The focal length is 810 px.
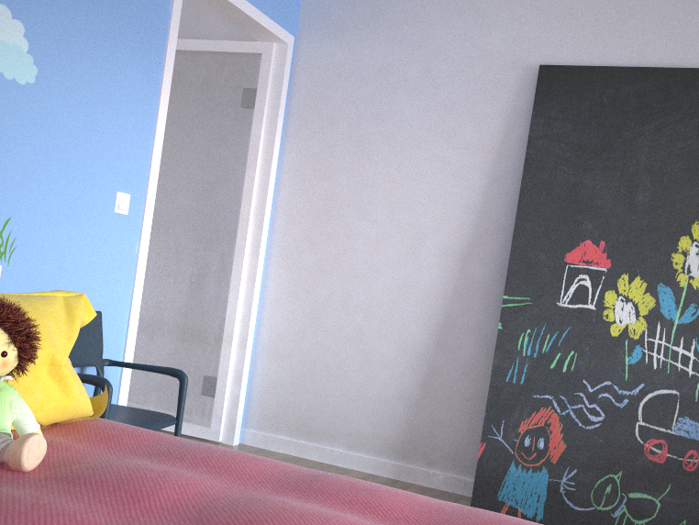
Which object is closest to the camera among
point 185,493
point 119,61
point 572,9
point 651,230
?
point 185,493

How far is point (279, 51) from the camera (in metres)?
4.20

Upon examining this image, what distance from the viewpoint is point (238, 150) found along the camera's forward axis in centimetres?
422

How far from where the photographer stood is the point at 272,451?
13.5 ft

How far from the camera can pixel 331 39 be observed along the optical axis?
13.8 ft

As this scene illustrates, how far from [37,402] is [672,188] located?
2.70 m

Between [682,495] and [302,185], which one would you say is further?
[302,185]

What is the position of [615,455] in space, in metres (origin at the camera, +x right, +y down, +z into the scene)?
(1.10, 0.80, 3.33)

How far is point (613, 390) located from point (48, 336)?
93.6 inches

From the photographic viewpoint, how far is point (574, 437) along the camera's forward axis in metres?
3.40

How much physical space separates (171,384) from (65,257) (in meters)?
1.51

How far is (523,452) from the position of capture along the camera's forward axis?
3.47m

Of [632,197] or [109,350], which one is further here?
[632,197]

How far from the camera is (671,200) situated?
11.3 feet

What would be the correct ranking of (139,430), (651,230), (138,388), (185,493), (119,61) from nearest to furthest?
1. (185,493)
2. (139,430)
3. (119,61)
4. (651,230)
5. (138,388)

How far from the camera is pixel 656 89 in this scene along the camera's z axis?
11.6 feet

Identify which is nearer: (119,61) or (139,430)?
(139,430)

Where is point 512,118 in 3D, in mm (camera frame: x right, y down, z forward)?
(759, -669, 3807)

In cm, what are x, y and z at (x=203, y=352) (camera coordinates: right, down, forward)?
(-76, 47, 421)

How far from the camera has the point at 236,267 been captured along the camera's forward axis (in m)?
4.17

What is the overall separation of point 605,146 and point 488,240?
67cm

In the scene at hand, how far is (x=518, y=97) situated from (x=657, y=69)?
608mm

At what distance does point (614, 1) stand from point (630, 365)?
163 cm
